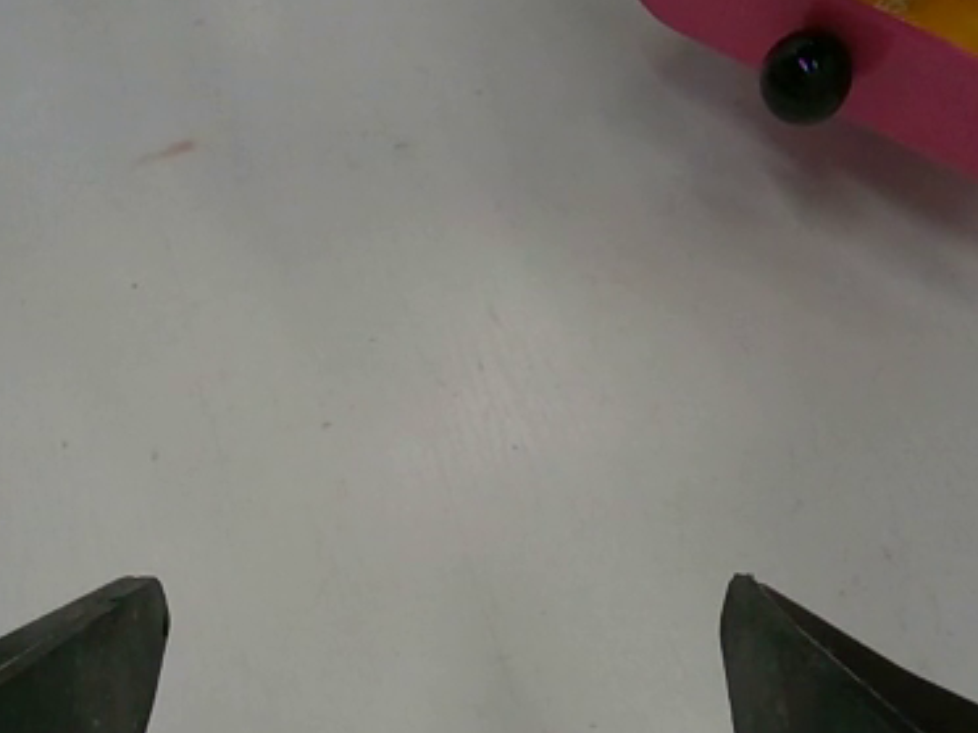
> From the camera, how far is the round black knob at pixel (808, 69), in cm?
Roughly 33.9 cm.
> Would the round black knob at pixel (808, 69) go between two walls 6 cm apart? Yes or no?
yes
